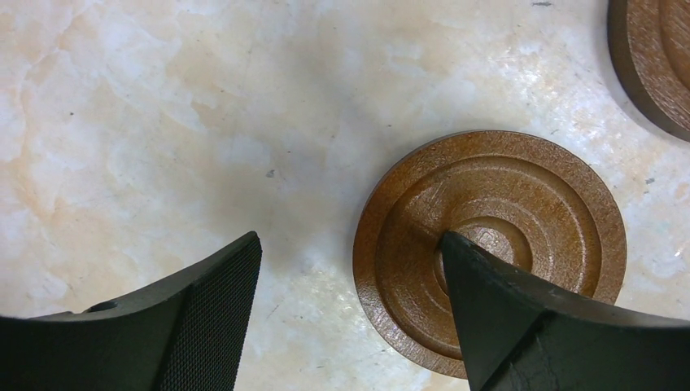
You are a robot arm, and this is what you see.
i need the depth for the spot at column 611, row 310 -> Approx. 7.0 centimeters
How far is the spot at column 357, row 44 from me, looking through this camera? -> Approx. 14.4 centimeters
Distance of the spot at column 357, row 44 relative to the spot at column 611, row 310? -> Approx. 12.3 centimeters
Any idea how far the spot at column 579, row 304 is from the spot at column 82, row 251? -> Approx. 21.0 centimeters
From where the camera is, is the spot at column 579, row 304 the more distant one compared to the spot at column 82, row 251? Yes or no? -> No
What is the distance between the camera and the spot at column 648, row 250? -> Approx. 14.9 centimeters
So how far is the spot at column 491, row 27 from the spot at column 648, row 250? -> Approx. 11.6 centimeters
